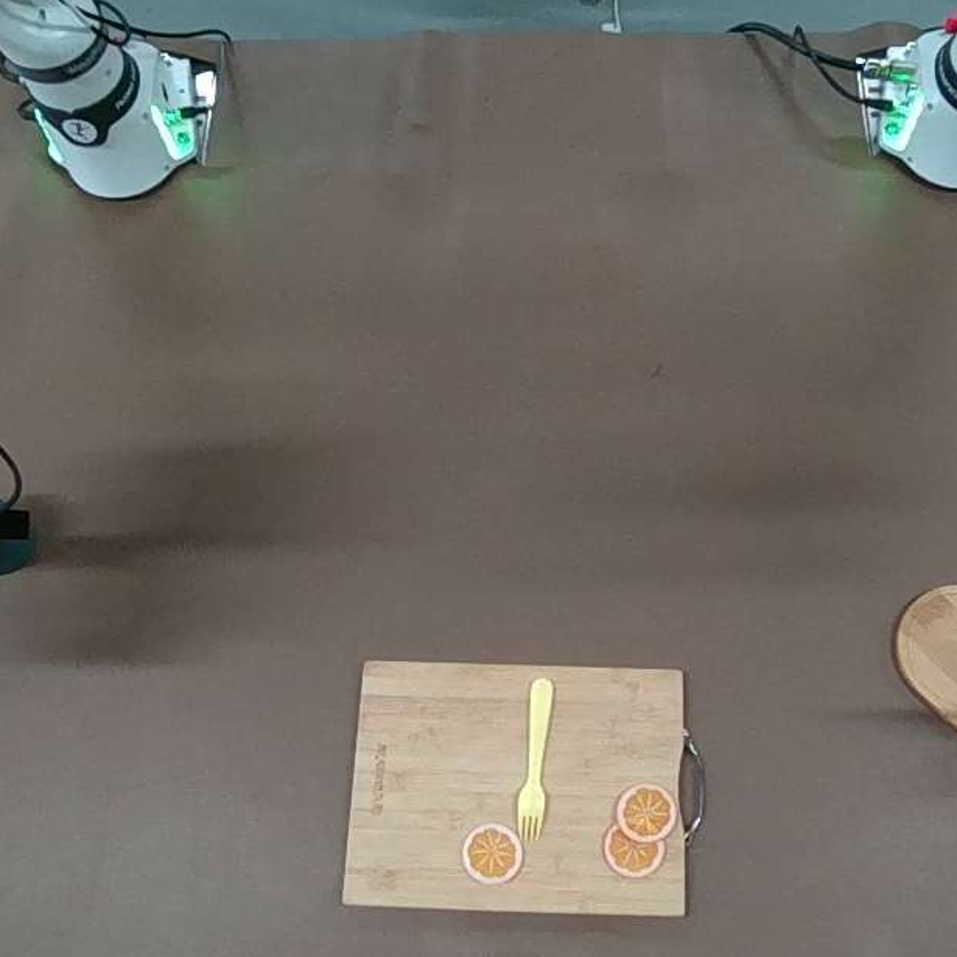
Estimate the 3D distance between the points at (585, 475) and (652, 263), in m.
0.296
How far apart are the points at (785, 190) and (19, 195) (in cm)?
96.4
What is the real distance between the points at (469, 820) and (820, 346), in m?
0.666
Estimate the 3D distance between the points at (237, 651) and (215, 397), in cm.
30.6
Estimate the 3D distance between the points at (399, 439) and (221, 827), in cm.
45.2
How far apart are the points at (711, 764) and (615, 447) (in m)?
0.363
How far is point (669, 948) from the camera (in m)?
0.980
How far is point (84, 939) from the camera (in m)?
0.988
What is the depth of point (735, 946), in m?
0.978
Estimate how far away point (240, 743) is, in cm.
105.2
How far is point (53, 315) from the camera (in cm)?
123.7
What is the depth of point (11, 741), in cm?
105.8
